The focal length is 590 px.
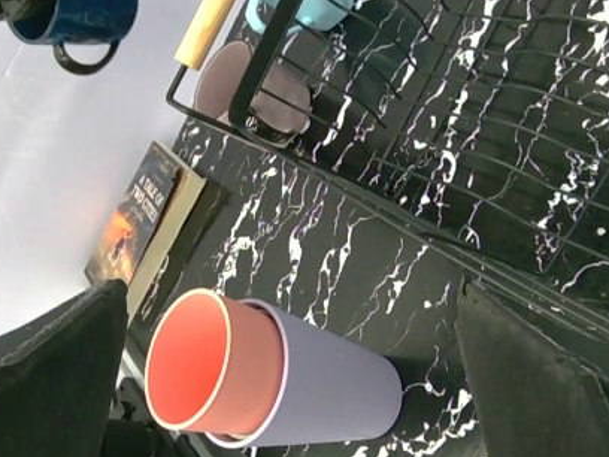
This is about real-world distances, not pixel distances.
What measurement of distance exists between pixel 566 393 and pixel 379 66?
0.481m

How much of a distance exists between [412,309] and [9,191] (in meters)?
0.550

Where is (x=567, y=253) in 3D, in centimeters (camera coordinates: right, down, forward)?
(16.2, 1.5, 36.2)

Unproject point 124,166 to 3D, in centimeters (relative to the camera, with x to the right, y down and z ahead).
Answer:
(-24.6, -8.5, 79.4)

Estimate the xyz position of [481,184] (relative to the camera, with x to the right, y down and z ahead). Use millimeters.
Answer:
(127, -32, 421)

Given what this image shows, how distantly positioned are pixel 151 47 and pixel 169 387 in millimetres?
539

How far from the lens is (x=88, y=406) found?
12.2 cm

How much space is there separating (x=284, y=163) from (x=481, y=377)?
1.567 feet

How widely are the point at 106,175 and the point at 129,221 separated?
8.3 cm

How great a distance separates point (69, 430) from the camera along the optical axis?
0.112m

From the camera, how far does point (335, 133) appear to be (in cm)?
55.2

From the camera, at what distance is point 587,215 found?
1.180ft

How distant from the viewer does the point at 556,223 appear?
1.224 feet

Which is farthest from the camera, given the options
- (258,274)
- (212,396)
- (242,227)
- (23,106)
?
(23,106)

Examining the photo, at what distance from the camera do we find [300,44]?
0.640m

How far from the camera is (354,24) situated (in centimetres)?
58.4

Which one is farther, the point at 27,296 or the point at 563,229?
the point at 27,296

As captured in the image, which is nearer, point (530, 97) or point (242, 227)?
point (530, 97)

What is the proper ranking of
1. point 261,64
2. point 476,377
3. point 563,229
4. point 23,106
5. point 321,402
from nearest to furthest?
point 476,377 < point 321,402 < point 563,229 < point 261,64 < point 23,106

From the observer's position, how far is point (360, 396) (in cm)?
37.5

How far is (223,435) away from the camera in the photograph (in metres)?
0.340

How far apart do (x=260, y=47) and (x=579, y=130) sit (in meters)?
0.218

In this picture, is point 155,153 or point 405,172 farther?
point 155,153
